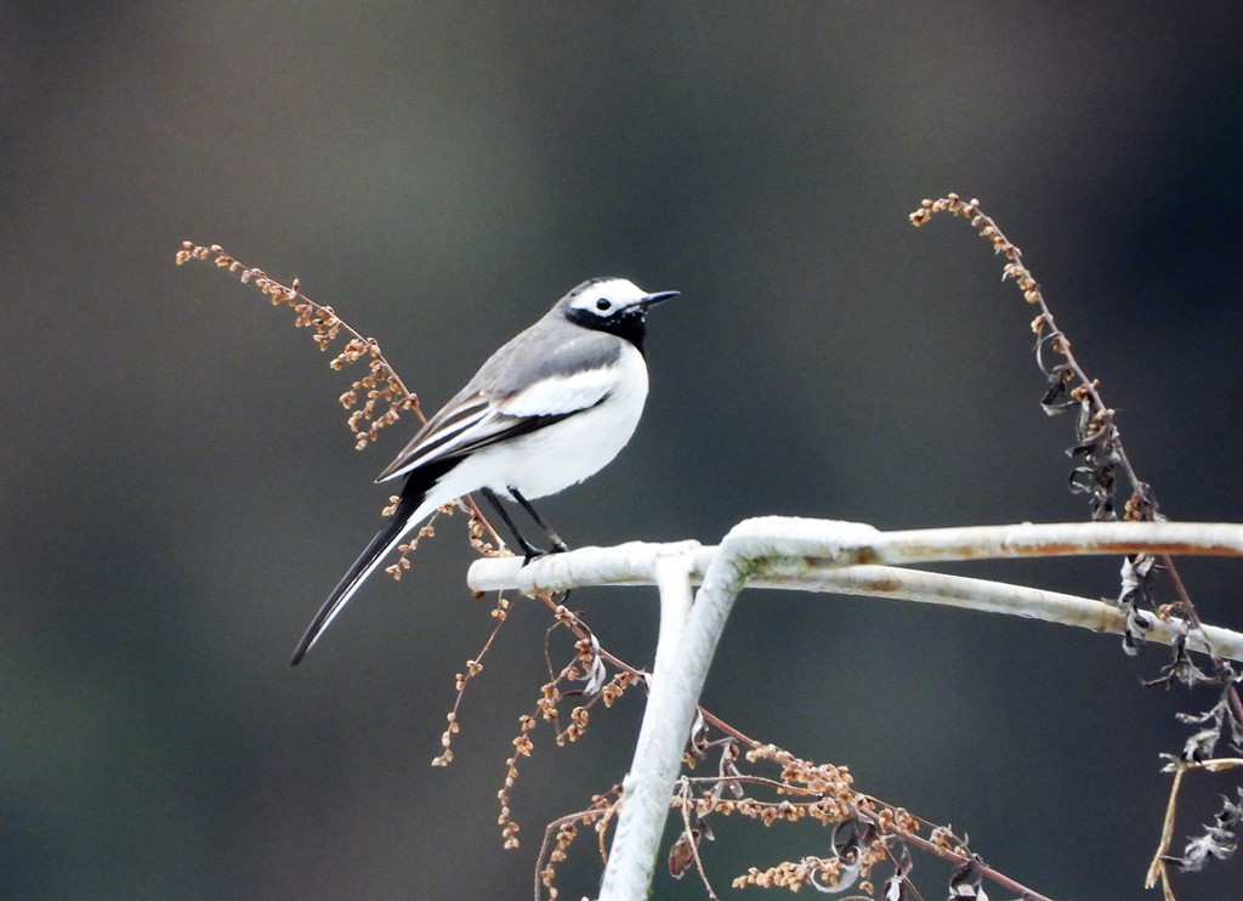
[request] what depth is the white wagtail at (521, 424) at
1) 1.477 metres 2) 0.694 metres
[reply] 2
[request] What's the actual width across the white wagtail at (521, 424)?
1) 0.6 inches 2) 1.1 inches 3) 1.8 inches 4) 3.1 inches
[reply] 3
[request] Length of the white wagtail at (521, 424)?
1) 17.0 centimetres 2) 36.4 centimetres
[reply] 1
